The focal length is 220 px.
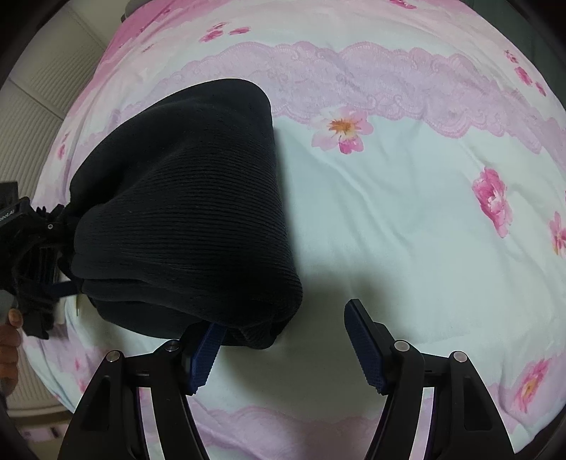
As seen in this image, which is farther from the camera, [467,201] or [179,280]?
[467,201]

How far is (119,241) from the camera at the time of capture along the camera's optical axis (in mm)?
71

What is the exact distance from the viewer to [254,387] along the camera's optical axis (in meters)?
0.150

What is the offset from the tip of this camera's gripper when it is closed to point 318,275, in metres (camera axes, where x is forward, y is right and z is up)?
(0.024, 0.022, 0.014)

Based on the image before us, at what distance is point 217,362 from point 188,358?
4.37 inches

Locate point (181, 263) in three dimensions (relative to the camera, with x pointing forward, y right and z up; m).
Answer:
(0.076, -0.040, -0.008)

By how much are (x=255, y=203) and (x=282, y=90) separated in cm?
16.8

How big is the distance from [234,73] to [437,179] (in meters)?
0.239

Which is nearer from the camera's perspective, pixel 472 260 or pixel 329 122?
pixel 472 260

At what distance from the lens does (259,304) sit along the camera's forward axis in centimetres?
9.5

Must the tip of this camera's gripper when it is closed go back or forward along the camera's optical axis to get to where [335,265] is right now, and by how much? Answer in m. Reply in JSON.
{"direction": "forward", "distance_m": 0.022}

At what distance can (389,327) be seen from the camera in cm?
13.8

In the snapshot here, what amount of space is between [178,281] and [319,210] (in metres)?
0.113

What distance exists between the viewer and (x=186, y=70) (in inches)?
7.85

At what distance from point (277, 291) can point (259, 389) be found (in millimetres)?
113

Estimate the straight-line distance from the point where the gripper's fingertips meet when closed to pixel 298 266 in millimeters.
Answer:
34

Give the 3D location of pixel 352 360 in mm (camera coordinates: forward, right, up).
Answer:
(139, 50, -87)

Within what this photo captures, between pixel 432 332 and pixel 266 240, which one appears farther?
pixel 432 332

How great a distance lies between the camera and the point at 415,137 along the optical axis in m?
0.159

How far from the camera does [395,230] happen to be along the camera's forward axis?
0.150m

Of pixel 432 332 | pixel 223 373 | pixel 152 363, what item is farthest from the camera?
pixel 223 373

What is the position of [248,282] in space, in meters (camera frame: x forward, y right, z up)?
(0.088, -0.015, -0.016)

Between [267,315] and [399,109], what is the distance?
217 millimetres

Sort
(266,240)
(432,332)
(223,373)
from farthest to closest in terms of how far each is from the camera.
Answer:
(223,373) → (432,332) → (266,240)

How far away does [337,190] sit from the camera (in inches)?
6.34

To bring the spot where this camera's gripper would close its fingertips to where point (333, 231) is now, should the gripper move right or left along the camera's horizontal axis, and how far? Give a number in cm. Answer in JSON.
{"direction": "right", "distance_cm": 3.3}

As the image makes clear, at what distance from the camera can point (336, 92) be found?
0.589 ft
